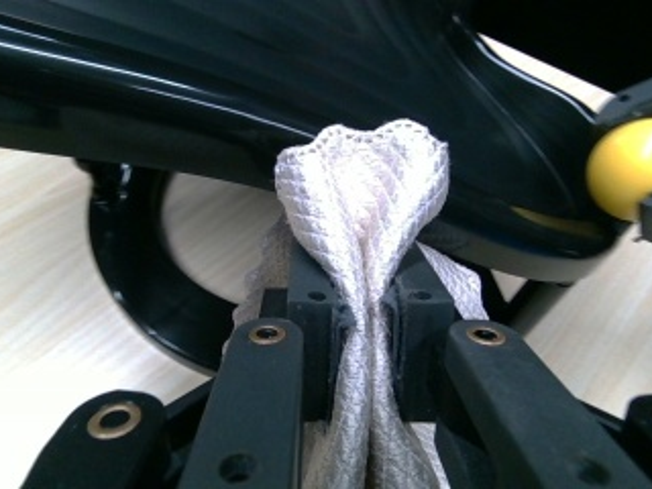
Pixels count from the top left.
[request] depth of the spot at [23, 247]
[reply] Approximately 26.9 cm.
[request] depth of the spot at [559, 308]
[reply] Approximately 26.7 cm.
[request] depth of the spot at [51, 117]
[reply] Approximately 9.3 cm.
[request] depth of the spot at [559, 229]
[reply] Approximately 14.3 cm.
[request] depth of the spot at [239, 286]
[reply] Approximately 26.1 cm.
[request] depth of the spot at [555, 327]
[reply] Approximately 25.9 cm.
